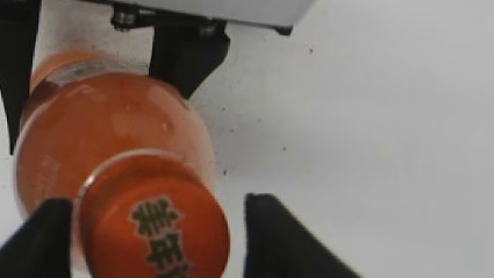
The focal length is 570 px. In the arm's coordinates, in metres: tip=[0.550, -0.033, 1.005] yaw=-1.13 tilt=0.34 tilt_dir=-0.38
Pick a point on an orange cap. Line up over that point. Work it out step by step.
Orange cap: at (154, 235)
Going straight down, the gripper lands at: (162, 242)
Error right in the image ≈ -0.003 m
Error up in the image ≈ 0.005 m
Image right, in the arm's axes = (cos(yaw), sin(yaw)) = (cos(-1.13), sin(-1.13)) = (0.427, -0.904)
Image up, in the arm's axes = (-sin(yaw), cos(yaw)) = (0.904, 0.427)
Move = error right × image right + error up × image up = -0.003 × (0.427, -0.904) + 0.005 × (0.904, 0.427) = (0.003, 0.005) m
Goal = tip + move = (0.550, -0.033) + (0.003, 0.005) = (0.553, -0.028) m
Length of the move = √(0.003² + 0.005²) = 0.006 m
Lined up to begin with (within 0.02 m)? 0.006 < 0.02, so yes
